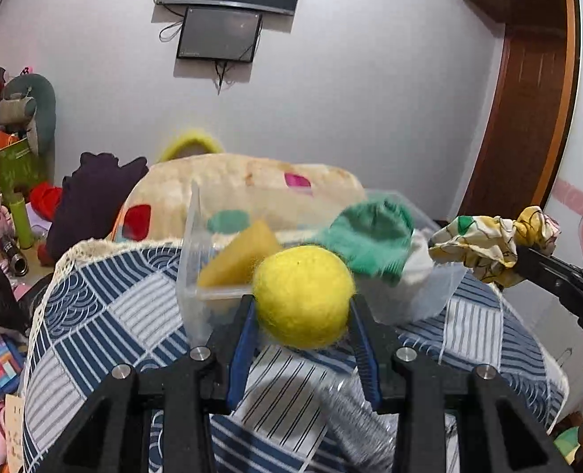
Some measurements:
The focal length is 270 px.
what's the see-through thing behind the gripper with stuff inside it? it's a clear plastic bin.
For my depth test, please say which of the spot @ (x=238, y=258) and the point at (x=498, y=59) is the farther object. The point at (x=498, y=59)
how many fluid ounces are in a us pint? 16 fluid ounces
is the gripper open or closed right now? its fingers are partly open, closed around something they're holding.
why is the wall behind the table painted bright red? it isn't red, it's light grey
